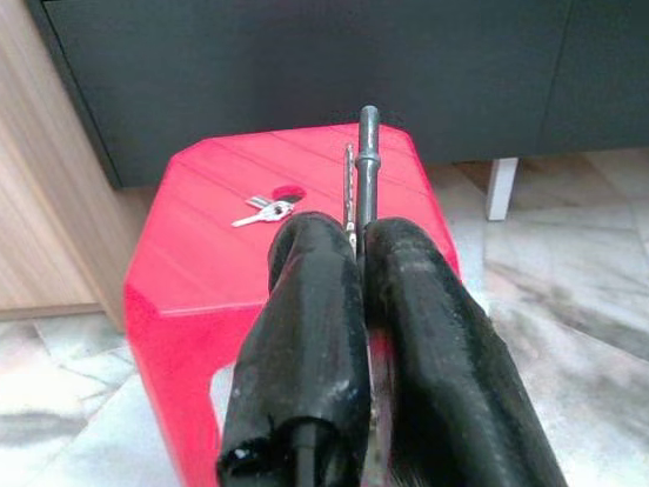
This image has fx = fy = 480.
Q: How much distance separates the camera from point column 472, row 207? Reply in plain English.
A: The camera is separated from point column 472, row 207 by 107.2 cm.
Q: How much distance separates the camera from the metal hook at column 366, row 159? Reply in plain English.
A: The camera is separated from the metal hook at column 366, row 159 by 11.2 cm.
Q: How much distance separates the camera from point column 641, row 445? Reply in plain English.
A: The camera is separated from point column 641, row 445 by 65.2 cm.
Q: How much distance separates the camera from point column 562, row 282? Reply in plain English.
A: The camera is separated from point column 562, row 282 by 88.1 cm.
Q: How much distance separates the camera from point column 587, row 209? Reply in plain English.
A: The camera is separated from point column 587, row 209 by 103.0 cm.
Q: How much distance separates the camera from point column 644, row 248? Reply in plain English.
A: The camera is separated from point column 644, row 248 by 92.8 cm.
